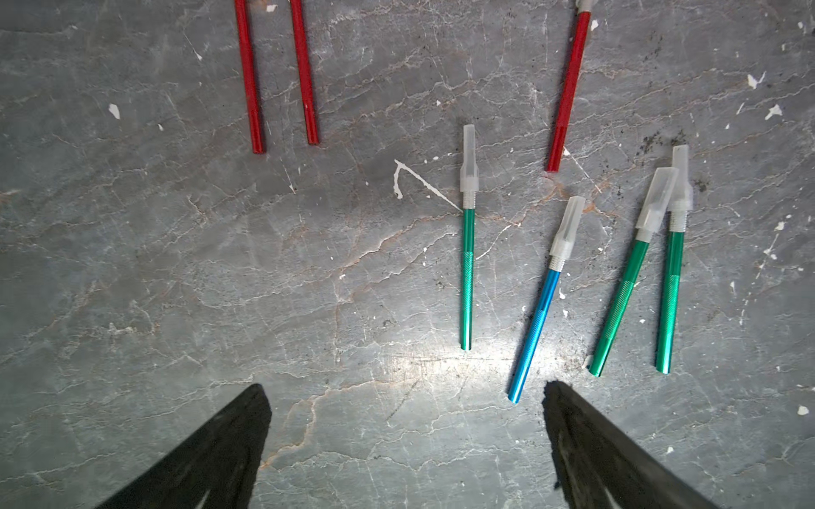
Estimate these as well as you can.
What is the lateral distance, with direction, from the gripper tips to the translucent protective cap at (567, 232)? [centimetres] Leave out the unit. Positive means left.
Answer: -10.7
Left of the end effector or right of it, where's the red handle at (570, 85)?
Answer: right
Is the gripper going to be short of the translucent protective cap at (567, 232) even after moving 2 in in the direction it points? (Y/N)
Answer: Y
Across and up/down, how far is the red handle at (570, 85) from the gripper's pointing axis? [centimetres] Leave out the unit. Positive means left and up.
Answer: [-10.6, 9.0]
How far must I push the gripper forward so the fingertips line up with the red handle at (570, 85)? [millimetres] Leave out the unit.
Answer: 147
